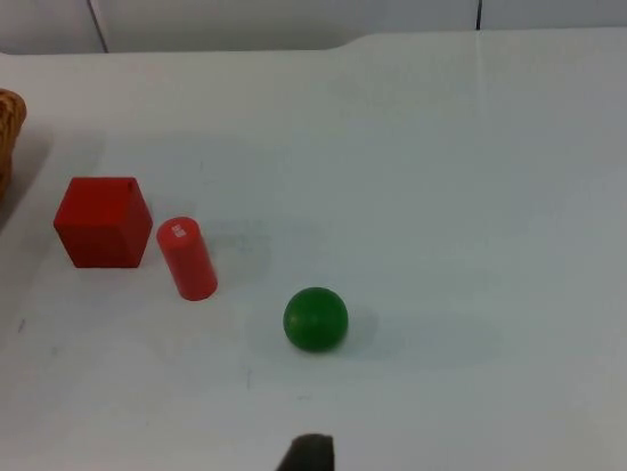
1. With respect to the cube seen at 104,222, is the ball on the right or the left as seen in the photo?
Right
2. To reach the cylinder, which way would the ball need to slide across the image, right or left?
Left
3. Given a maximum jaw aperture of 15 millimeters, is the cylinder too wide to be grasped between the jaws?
Yes
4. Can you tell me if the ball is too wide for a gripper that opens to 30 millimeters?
Yes
